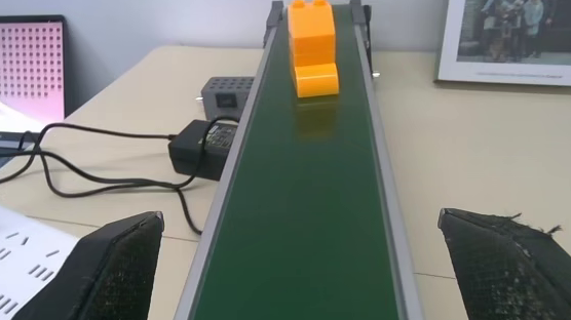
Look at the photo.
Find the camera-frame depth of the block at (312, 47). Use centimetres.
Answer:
Maybe 30.5 centimetres.
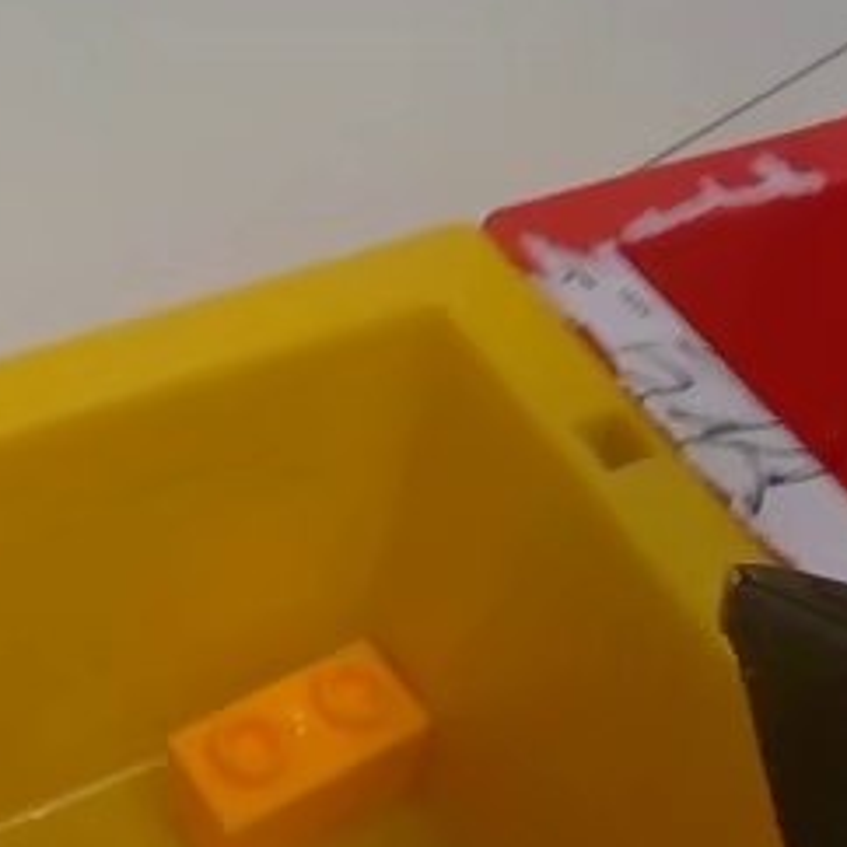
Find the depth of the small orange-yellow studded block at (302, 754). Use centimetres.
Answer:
Maybe 17.5 centimetres.
